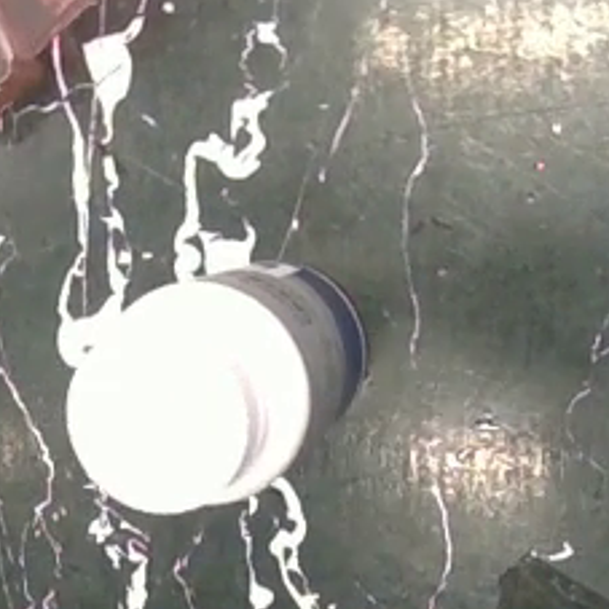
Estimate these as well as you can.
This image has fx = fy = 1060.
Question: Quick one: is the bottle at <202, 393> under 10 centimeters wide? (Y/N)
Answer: Y

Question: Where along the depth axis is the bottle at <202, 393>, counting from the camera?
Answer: About 20.7 centimeters

